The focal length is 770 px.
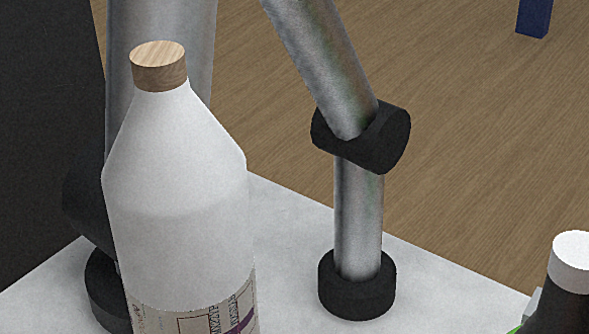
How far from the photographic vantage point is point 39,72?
870 mm

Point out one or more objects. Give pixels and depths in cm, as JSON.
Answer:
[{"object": "bottle", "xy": [183, 234], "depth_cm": 44.0}]

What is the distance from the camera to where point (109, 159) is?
0.451 meters

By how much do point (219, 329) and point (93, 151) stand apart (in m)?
0.220

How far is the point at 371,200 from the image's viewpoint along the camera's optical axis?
608 mm

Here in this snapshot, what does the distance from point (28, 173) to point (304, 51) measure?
543mm

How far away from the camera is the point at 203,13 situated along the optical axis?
21.61 inches

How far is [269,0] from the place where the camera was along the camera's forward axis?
1.449 ft

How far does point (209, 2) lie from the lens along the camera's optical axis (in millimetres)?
552

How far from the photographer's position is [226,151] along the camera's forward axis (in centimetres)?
44.9

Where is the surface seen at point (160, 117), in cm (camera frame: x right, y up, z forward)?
(-7.4, 2.7, 42.2)

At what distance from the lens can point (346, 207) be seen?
2.016 feet

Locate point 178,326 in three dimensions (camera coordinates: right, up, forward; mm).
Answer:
(-73, -100, 485)
